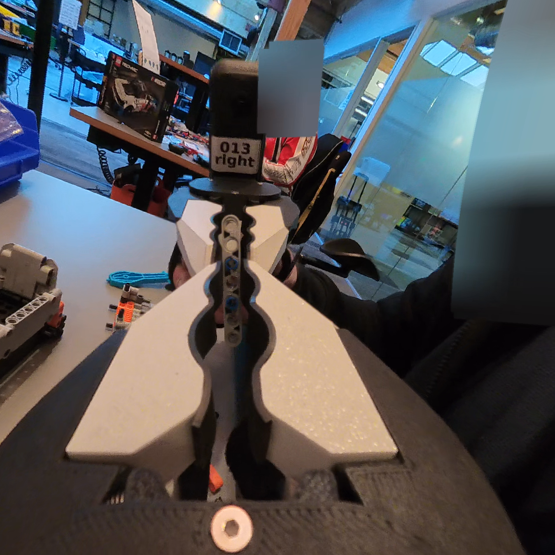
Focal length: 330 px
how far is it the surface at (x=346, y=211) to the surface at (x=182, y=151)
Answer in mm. Approx. 3135 mm.
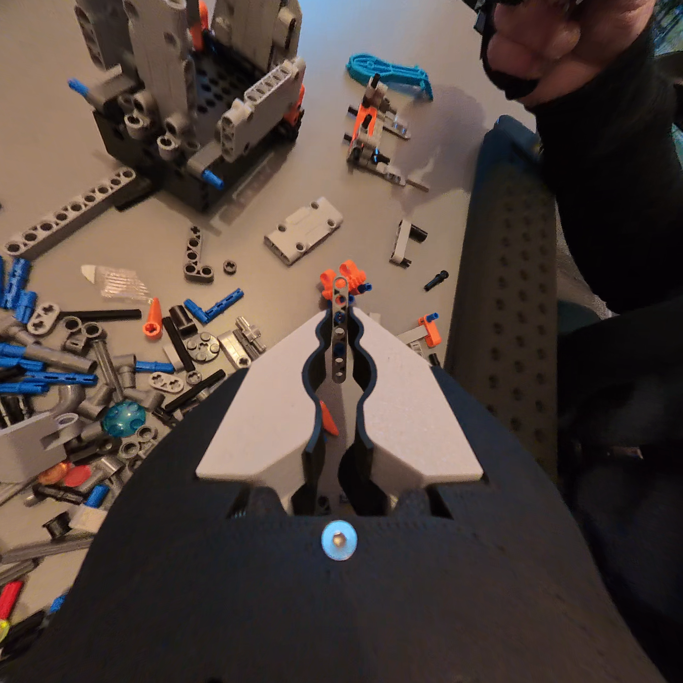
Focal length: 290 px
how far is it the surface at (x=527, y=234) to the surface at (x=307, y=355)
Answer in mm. Approx. 267 mm.
